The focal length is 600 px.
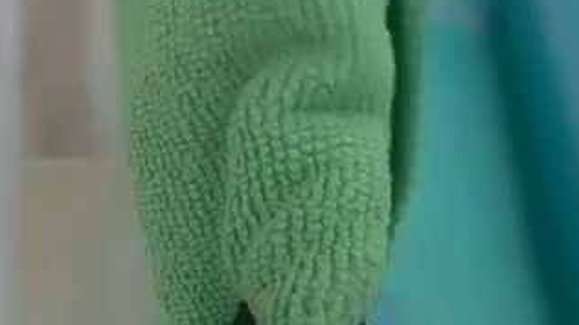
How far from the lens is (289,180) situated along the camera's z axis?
10.4 cm

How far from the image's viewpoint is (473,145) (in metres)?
0.290

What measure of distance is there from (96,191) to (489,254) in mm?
170

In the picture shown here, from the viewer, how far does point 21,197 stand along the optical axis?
212 millimetres

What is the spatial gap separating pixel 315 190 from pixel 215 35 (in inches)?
1.44

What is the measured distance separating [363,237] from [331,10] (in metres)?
0.042

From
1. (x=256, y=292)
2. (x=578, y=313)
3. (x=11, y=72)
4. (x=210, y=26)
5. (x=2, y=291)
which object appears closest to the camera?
(x=256, y=292)

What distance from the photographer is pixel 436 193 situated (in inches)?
10.79

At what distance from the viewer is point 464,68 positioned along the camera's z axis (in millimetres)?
305

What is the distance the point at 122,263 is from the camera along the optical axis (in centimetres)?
21.6

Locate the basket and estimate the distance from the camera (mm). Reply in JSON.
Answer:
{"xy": [495, 219], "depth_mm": 277}

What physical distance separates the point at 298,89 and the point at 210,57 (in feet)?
0.065

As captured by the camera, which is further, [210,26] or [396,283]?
[396,283]

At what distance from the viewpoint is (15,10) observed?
0.793 ft

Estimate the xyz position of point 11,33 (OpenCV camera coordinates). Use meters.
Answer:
(-0.113, -0.053, 0.237)

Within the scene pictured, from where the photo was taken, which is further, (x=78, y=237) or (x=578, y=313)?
(x=578, y=313)

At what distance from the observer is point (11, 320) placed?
0.195 m

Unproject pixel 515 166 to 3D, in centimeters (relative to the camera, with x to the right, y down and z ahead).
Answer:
(10.4, 0.3, 29.1)
